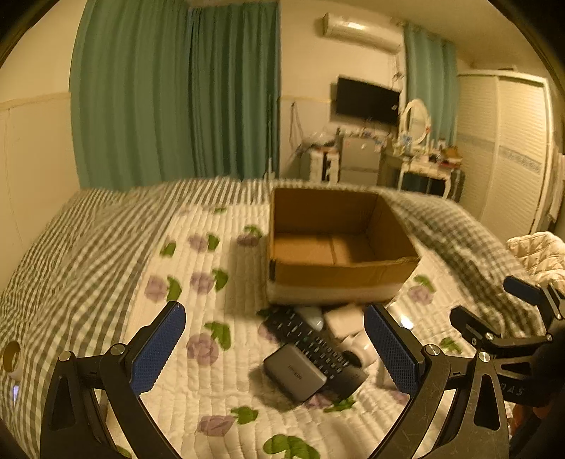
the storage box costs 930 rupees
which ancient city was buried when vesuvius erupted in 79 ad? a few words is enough pompeii, in roman italy
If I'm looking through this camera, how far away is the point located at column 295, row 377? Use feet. 0.6 feet
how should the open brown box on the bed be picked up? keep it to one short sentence grip it firmly by its sides and keep it level as you lift.
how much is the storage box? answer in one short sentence the storage box costs 930 rupees.
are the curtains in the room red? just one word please no
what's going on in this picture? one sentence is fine a robot gripper is reaching over a bed with a leafy floral sheet, where an open brown box sits next to a few small objects, with green curtains and a tv in the background.
